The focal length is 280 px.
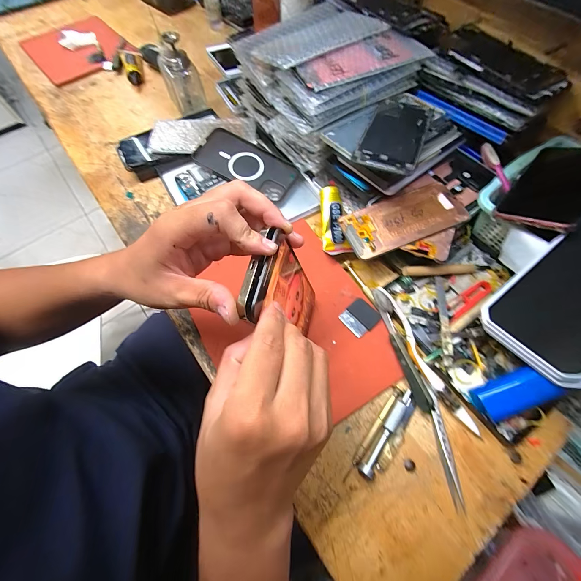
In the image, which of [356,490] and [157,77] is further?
[157,77]

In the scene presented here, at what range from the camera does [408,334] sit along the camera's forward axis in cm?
32.4

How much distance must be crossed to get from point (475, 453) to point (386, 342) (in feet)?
0.448

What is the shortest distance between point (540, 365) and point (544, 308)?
18.3 centimetres

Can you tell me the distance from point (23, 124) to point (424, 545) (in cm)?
226.0

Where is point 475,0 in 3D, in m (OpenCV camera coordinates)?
(0.244, -0.382, 0.361)

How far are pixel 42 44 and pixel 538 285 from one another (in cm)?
108.5

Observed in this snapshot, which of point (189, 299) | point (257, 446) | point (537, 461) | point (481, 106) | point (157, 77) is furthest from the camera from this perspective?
point (157, 77)

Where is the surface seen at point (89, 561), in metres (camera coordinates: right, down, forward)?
(-0.158, 0.214, 0.224)

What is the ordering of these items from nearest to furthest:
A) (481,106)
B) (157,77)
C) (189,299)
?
(189,299), (481,106), (157,77)

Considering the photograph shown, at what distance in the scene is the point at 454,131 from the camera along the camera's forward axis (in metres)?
0.397

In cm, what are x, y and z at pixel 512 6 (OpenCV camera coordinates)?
(28.0, -35.9, 34.6)

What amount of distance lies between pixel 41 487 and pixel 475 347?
43.5 cm

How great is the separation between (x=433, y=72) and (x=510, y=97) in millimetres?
105

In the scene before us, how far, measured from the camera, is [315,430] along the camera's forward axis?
6.63 inches

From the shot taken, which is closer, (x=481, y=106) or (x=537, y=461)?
(x=537, y=461)

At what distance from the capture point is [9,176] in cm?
139.2

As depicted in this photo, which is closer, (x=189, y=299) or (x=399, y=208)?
(x=189, y=299)

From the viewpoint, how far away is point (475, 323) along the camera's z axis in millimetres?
333

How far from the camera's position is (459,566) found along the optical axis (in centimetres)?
25.0

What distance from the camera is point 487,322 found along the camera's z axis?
0.937ft

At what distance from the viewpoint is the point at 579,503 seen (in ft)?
1.083

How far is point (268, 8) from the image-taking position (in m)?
0.664
